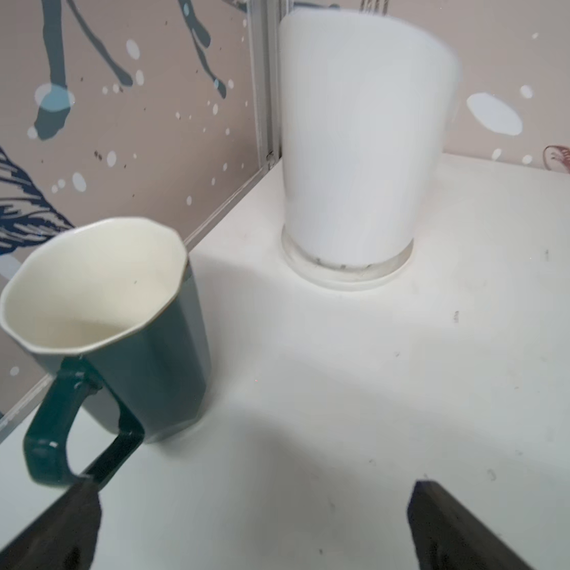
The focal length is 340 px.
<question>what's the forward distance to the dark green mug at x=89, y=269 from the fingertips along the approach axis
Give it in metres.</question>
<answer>0.114 metres</answer>
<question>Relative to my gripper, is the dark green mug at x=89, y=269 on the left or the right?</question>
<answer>left</answer>
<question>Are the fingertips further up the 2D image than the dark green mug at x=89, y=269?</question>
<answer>no</answer>
